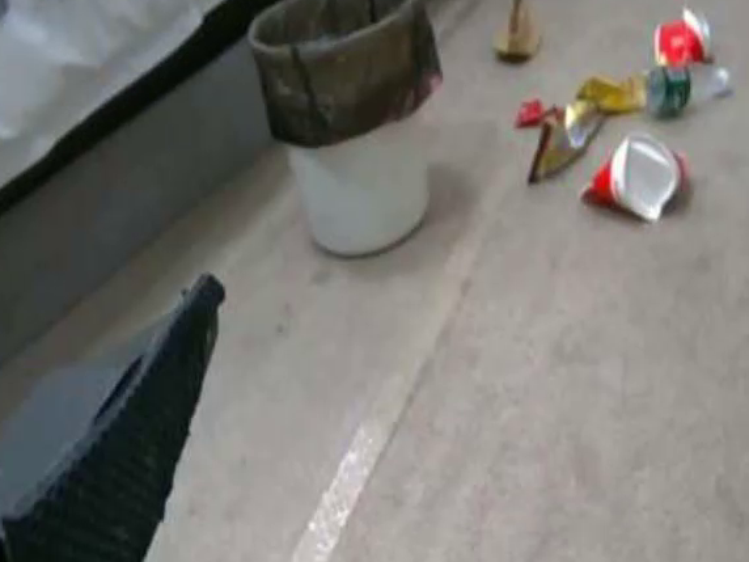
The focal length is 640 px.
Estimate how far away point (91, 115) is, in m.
0.963
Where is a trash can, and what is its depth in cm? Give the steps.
Pixel: (345, 50)
Edges: (272, 134), (426, 98)
Size in the image = sqrt((426 - 272)^2 + (134 - 98)^2) = 158 px
True size ≈ 22.2 cm
Distance from the camera = focal length * true size / size in the image = 640 * 22.2 / 158 = 89.9 cm
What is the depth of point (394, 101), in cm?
88.0
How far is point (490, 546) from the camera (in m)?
0.614
